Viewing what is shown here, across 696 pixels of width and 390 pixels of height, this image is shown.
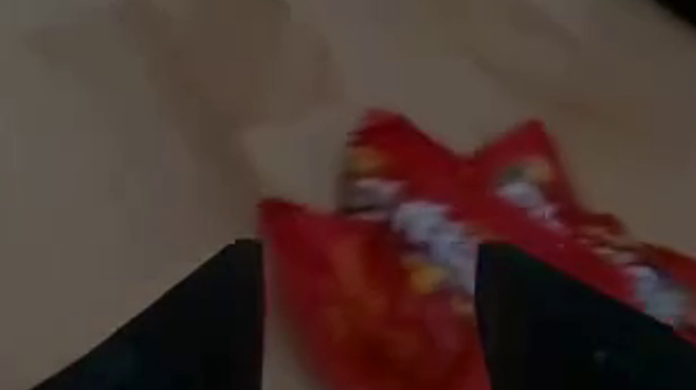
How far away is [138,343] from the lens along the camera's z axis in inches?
2.83

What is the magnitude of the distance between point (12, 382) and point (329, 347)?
72 mm

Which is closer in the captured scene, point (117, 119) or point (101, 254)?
point (101, 254)

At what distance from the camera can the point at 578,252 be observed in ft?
0.634

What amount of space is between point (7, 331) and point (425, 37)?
17.5cm

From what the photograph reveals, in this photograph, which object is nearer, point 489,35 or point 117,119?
point 117,119

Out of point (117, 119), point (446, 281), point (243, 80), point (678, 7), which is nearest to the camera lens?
point (446, 281)

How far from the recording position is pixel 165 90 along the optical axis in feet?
0.774

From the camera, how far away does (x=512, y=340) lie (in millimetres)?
94

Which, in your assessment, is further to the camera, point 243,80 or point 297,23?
point 297,23

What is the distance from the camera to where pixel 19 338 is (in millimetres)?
172

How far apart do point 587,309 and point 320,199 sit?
135mm

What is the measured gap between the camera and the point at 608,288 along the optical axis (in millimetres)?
187

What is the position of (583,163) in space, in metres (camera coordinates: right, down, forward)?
(0.075, -0.011, 0.241)

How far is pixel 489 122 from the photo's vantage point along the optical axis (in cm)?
24.8

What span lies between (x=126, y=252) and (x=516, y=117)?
0.135 metres

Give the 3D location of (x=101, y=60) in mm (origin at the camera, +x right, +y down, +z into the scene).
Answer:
(-82, -45, 241)

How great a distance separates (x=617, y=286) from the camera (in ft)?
0.616

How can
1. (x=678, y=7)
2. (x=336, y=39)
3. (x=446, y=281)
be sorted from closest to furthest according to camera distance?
(x=446, y=281), (x=336, y=39), (x=678, y=7)

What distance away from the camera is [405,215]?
0.185 metres

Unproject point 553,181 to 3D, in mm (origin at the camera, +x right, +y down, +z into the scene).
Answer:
(61, -4, 224)

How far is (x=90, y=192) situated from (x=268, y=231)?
57mm

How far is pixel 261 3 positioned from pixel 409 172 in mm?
115
